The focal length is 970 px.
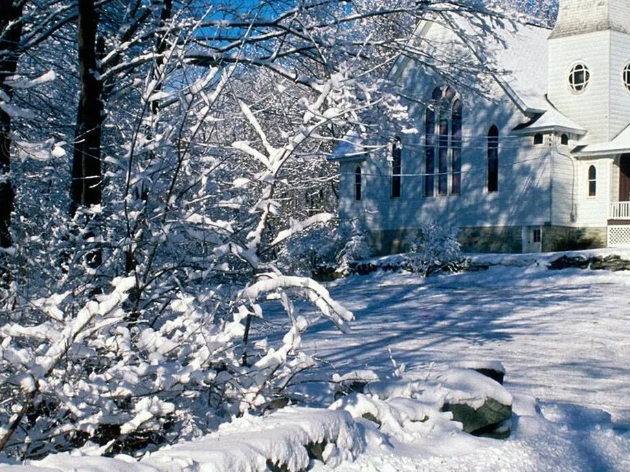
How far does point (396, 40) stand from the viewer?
10.7 metres

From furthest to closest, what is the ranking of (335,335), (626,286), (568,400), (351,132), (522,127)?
1. (522,127)
2. (626,286)
3. (335,335)
4. (568,400)
5. (351,132)

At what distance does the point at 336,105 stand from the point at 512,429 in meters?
2.98

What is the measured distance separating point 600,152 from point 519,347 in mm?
14420

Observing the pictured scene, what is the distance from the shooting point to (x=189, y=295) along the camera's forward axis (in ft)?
22.7

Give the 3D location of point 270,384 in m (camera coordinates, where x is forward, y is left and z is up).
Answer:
(6.84, 0.32, -1.05)

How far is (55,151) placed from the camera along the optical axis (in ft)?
21.4

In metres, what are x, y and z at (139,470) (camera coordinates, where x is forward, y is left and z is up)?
(4.82, 0.87, -1.17)

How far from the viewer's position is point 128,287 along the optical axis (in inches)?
203

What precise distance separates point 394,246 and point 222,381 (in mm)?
26474

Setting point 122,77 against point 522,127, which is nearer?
point 122,77

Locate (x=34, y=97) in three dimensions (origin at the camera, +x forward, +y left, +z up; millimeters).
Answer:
(11133, 3228, 1603)

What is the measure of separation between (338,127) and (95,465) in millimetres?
5114

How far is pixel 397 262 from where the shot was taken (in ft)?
94.4

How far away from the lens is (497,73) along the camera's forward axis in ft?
37.5

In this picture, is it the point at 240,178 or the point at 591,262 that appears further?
the point at 591,262

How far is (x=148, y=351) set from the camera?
6.04 m

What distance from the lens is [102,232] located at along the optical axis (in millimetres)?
7272

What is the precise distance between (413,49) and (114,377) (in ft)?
21.0

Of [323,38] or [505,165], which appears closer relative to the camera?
[323,38]

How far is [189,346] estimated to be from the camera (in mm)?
6298

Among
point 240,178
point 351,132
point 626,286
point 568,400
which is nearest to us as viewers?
point 240,178

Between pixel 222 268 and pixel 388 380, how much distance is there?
2.02m
